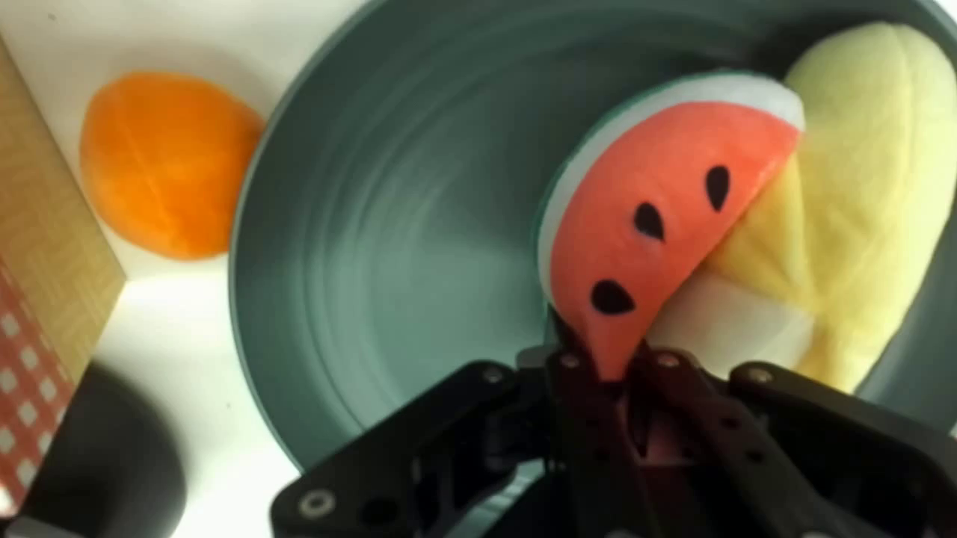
the watermelon plushie at 659,198 camera range ... 13.7 centimeters
physical length of the watermelon plushie at 659,198 ... 7.8 centimeters
measured depth of the banana plushie at 874,172 ... 14.5 centimeters
the watermelon plushie at 659,198 real width ... 4.4 centimeters
the orange fruit toy at 169,164–the banana plushie at 874,172 distance ... 19.3 centimeters
